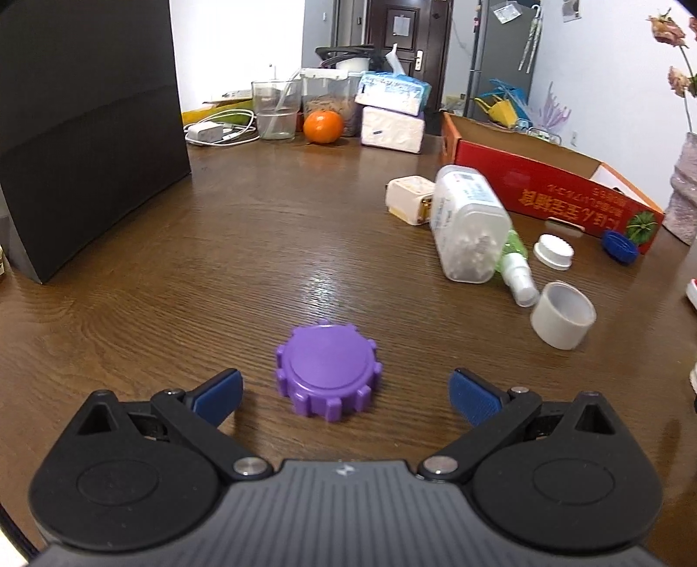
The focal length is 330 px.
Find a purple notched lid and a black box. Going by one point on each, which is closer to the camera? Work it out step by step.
Purple notched lid: at (328, 372), depth ≈ 14.9 cm
Black box: at (87, 131), depth ≈ 20.8 cm
Compare the depths: 14.9 < 20.8
Answer: purple notched lid
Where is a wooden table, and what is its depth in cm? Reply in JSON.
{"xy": [183, 271], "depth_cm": 22.7}
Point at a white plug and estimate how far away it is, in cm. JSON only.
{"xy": [206, 132], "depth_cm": 46.8}
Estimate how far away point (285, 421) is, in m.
0.145
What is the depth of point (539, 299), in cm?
20.1
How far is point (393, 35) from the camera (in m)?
3.424
